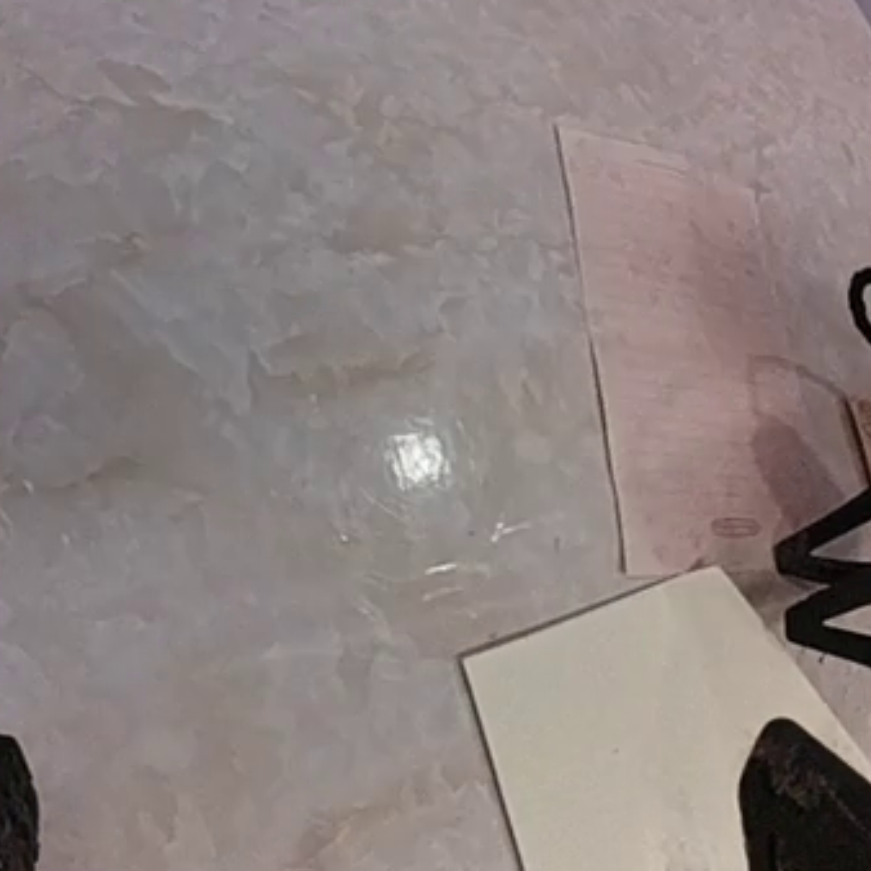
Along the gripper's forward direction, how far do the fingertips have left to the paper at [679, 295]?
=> 31.6 centimetres
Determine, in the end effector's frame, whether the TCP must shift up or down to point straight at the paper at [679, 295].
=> Down
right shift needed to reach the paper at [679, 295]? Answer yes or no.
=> Yes
